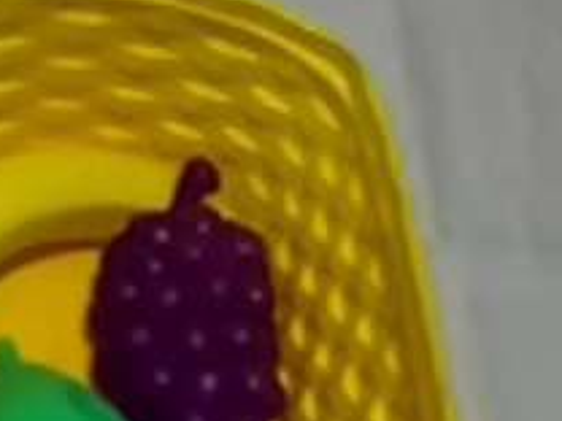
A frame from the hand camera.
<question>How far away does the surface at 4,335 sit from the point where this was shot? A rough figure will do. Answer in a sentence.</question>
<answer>The depth is 354 mm.</answer>
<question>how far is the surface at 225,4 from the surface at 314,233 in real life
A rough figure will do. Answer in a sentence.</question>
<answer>I'd say 82 mm.</answer>
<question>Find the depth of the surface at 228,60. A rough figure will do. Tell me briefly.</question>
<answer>About 352 mm.</answer>
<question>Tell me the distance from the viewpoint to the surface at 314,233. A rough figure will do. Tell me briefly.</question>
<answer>Maybe 354 mm.</answer>
